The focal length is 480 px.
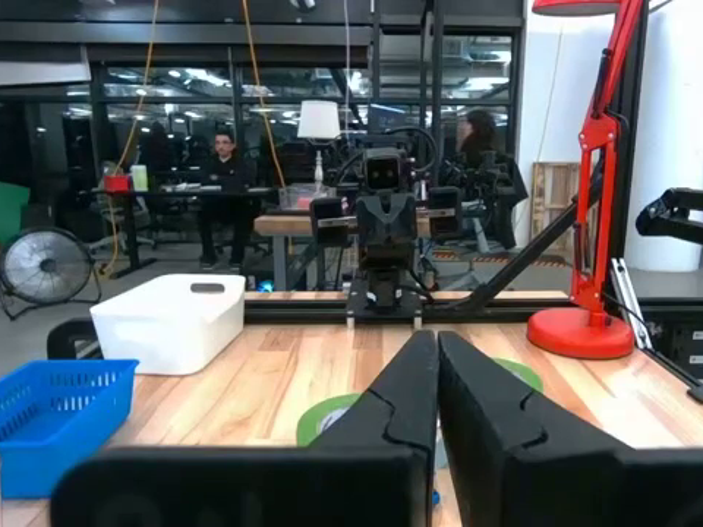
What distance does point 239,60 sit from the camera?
15.621 feet

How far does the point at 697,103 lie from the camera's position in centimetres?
376.7

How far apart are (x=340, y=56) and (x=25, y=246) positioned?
10.173 feet

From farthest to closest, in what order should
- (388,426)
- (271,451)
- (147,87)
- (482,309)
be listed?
(147,87) → (482,309) → (388,426) → (271,451)

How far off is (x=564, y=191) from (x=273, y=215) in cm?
396.3

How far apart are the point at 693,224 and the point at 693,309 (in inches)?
5.58

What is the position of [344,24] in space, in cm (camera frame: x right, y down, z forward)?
(-5.3, -231.5, 461.0)

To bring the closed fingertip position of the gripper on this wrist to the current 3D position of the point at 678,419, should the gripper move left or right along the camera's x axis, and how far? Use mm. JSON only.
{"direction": "right", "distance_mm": 321}

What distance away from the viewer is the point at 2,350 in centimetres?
287.7

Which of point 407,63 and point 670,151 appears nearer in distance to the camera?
point 670,151

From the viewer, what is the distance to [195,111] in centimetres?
483.9

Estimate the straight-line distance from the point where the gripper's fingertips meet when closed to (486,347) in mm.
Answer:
588

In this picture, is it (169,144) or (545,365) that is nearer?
(545,365)

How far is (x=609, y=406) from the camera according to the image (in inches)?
19.34

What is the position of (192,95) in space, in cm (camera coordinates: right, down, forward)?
(-155.9, -166.1, 485.5)

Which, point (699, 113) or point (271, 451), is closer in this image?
point (271, 451)

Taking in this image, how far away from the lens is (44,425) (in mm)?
493

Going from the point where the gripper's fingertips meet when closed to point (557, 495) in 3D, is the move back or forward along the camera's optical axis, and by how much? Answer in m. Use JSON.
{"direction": "back", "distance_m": 0.063}

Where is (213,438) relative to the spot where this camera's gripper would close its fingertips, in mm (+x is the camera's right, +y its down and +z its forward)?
(-152, 149, 359)

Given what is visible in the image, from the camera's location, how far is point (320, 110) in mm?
2776

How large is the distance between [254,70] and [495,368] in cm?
511.2

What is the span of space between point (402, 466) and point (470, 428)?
43 millimetres

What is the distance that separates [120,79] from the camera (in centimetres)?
495.7

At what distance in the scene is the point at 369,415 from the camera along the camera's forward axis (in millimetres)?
66

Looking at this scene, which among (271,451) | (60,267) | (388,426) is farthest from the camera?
(60,267)

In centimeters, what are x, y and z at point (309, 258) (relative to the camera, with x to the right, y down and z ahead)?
(-24.3, -3.0, 290.2)

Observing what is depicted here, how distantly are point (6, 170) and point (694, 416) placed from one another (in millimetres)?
6180
